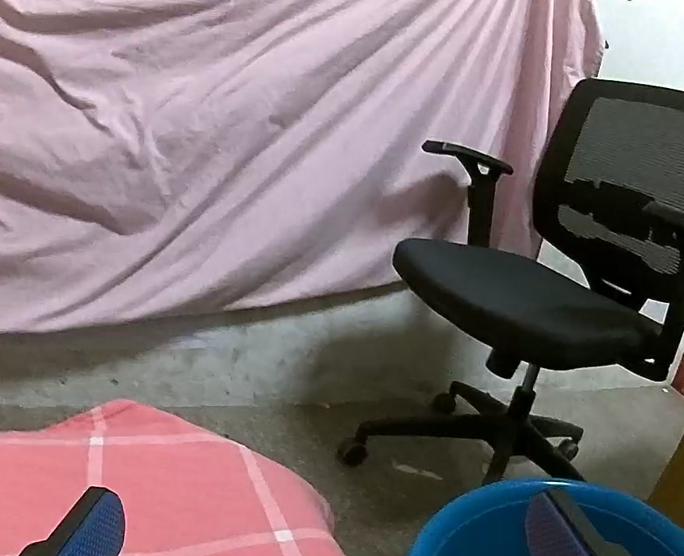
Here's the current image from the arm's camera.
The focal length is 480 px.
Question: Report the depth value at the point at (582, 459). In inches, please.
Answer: 46.0 inches

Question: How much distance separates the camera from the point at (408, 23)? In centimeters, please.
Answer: 98.4 centimeters

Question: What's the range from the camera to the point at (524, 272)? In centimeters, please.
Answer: 92.6 centimeters

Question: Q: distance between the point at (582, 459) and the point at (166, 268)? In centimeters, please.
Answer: 120.0 centimeters

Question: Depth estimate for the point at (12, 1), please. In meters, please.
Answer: 0.680 meters

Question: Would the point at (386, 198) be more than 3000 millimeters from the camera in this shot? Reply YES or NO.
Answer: NO

